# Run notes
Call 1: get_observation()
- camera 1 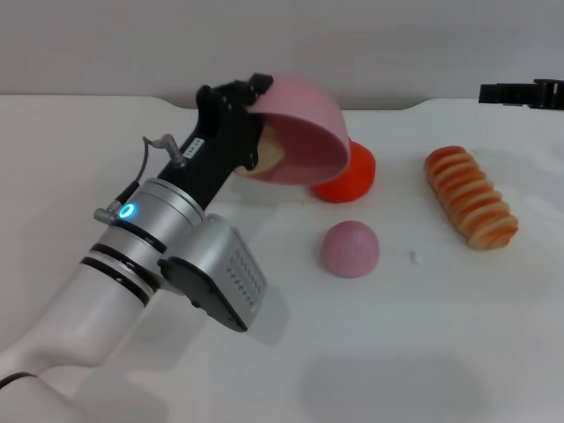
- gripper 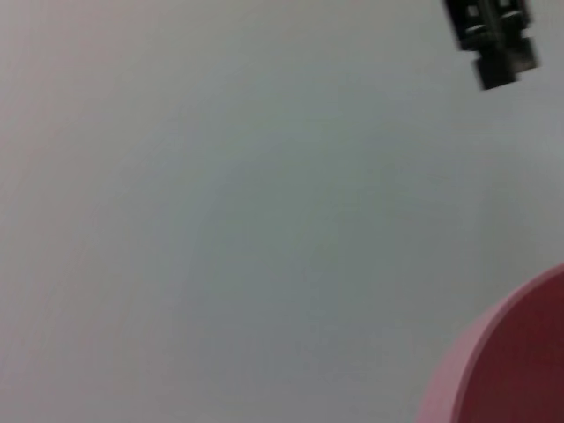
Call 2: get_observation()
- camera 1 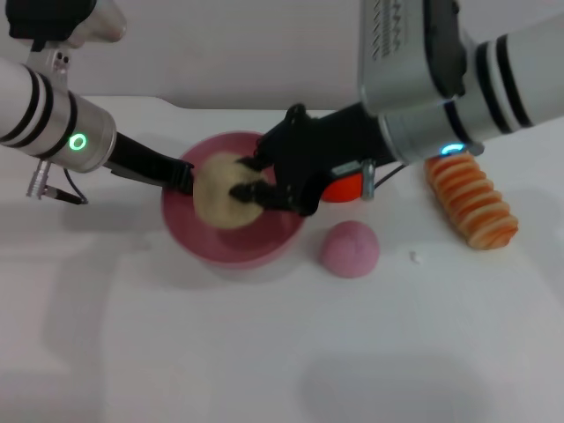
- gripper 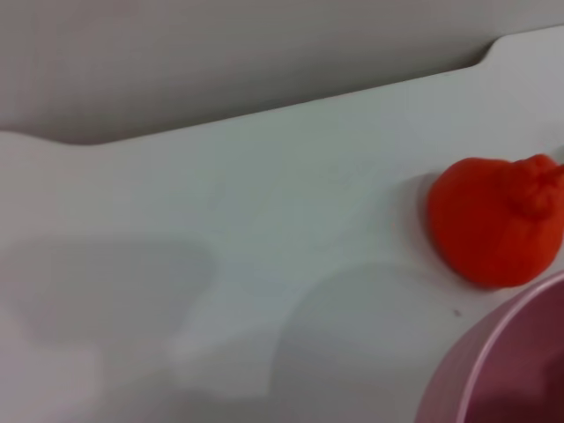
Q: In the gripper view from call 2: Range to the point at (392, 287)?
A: That's 300 millimeters.
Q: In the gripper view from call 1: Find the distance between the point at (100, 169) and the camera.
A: Its depth is about 438 millimeters.
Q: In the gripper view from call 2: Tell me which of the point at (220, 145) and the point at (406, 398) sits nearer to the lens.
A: Going with the point at (406, 398).
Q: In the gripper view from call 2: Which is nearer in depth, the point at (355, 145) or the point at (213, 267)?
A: The point at (213, 267), it seems.
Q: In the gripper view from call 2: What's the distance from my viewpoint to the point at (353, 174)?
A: Close to 333 millimeters.
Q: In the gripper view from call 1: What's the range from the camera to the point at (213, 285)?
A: 411 millimeters.
